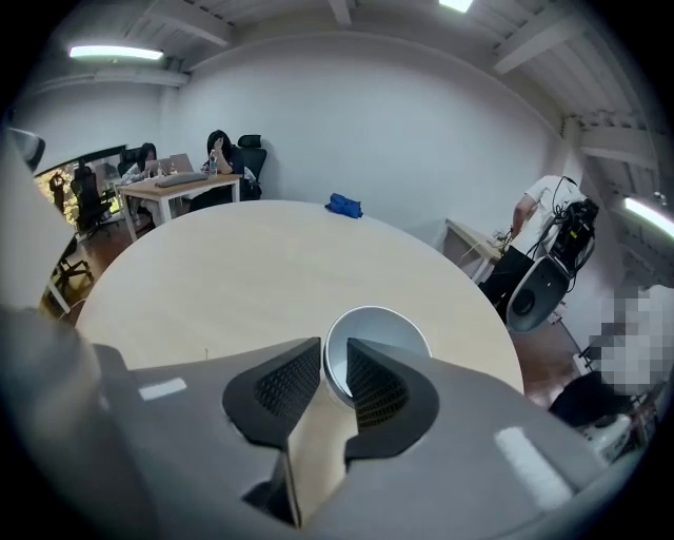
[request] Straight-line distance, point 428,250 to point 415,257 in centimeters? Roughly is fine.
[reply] 10cm
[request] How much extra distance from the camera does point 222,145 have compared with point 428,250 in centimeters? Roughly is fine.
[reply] 58cm
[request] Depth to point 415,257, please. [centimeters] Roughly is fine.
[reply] 36cm
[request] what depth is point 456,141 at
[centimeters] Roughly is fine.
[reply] 109cm
